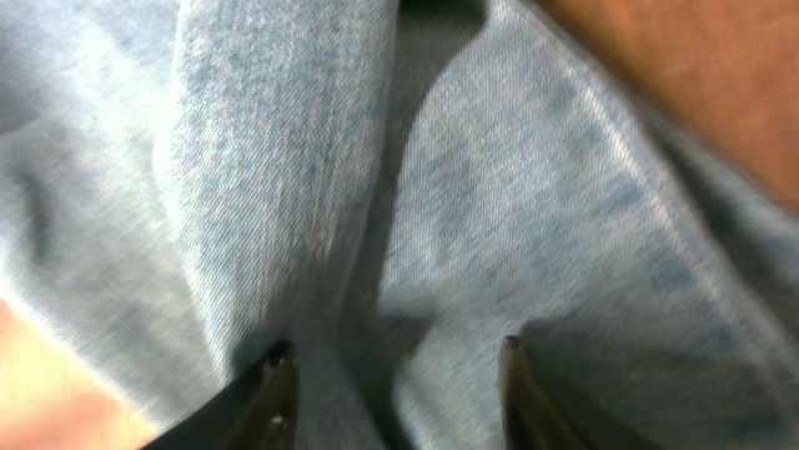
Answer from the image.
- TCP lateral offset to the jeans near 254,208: Left by 0.035 metres
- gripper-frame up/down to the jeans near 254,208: Up by 0.033 metres
